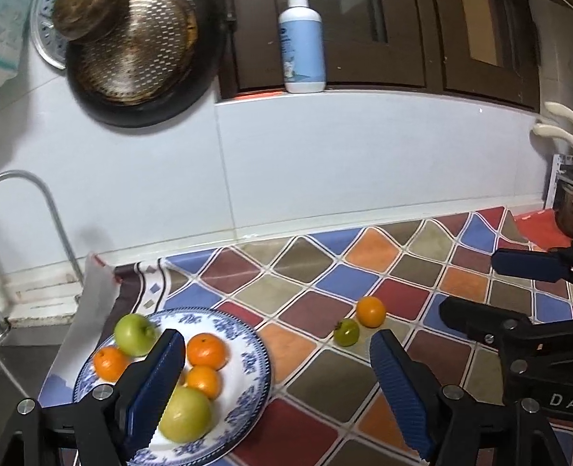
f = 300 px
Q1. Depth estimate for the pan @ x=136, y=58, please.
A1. 27.7 centimeters

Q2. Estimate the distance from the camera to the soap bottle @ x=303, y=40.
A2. 34.7 centimeters

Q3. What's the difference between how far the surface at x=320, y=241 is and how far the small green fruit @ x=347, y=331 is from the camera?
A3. 15.1 centimeters

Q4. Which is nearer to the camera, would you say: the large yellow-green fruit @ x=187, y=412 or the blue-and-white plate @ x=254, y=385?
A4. the large yellow-green fruit

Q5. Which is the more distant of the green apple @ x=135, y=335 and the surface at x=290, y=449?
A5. the green apple @ x=135, y=335

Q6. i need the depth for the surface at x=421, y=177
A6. 45.5 centimeters

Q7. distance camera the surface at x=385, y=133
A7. 41.6 centimeters

